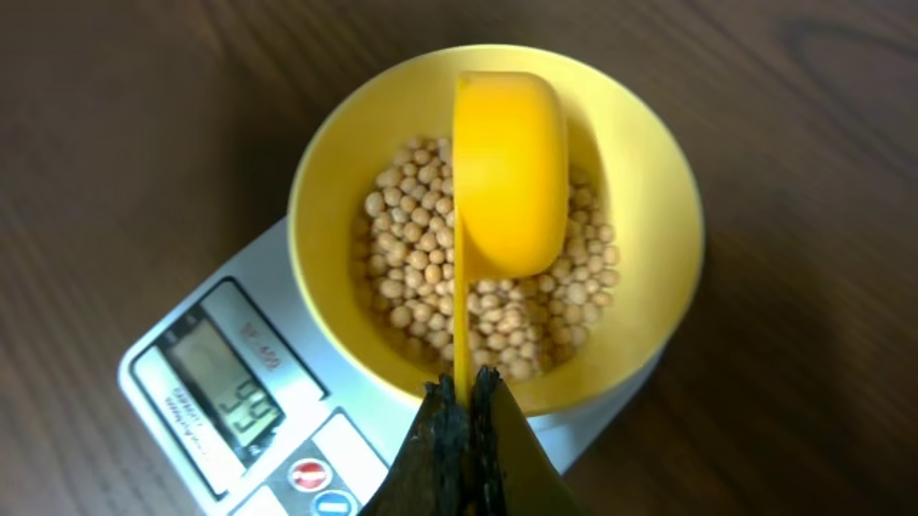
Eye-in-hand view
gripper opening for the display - 0.019 m.
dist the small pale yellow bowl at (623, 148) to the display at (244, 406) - 0.167 m.
